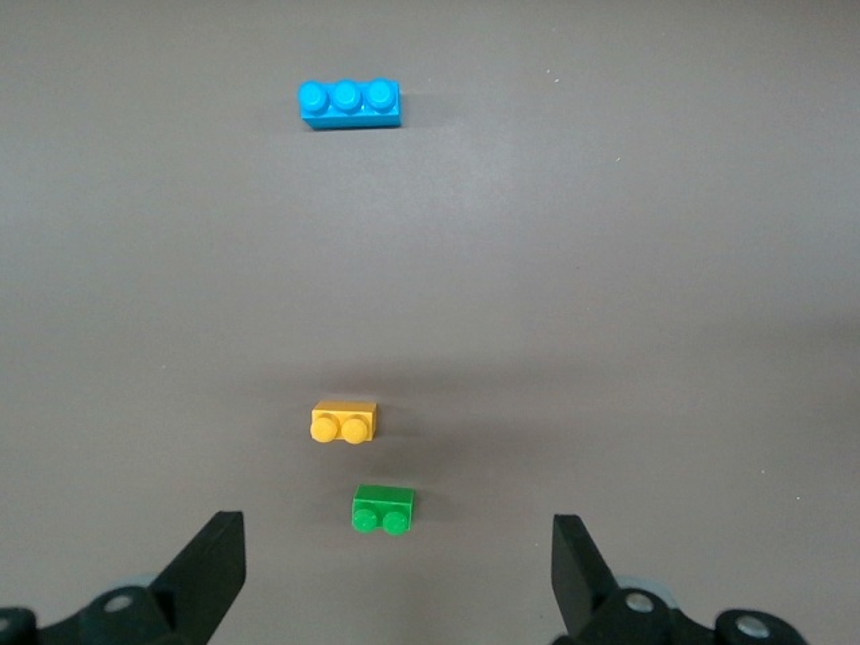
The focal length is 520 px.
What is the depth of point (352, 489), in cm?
58.9
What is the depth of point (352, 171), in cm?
54.1
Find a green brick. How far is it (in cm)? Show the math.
Location: (380, 507)
Endpoints: (352, 506), (411, 513)
Size in pixels = sqrt((411 - 352)**2 + (513 - 506)**2) = 59 px
True size ~ 6.2 cm
Depth = focal length * true size / size in pixels = 520 * 6.2 / 59 = 54.6 cm
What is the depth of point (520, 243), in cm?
55.0
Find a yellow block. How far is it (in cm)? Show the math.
Location: (336, 419)
Endpoints: (312, 420), (375, 423)
Size in pixels = sqrt((375 - 312)**2 + (423 - 420)**2) = 63 px
True size ~ 6.3 cm
Depth = focal length * true size / size in pixels = 520 * 6.3 / 63 = 52.0 cm
